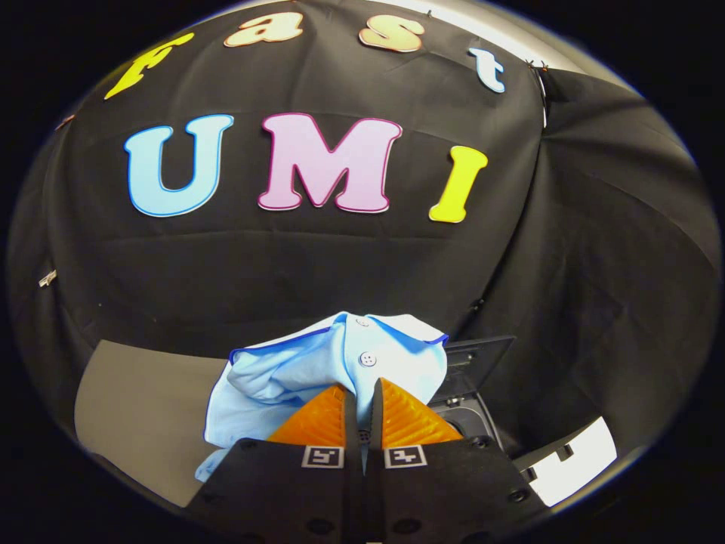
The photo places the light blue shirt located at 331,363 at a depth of 135 mm.
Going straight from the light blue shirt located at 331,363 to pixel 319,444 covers 67 mm.
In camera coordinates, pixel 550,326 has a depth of 686 mm.
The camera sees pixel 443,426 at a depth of 79 mm.
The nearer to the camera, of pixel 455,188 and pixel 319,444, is pixel 319,444.
